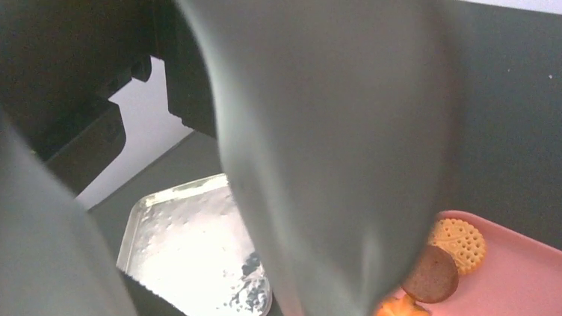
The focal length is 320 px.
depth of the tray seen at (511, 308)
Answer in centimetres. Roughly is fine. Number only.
23

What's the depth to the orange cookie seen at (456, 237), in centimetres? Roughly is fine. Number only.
26

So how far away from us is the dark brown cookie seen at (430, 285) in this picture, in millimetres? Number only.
239

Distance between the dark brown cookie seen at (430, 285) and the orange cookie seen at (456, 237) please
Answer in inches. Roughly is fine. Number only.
2

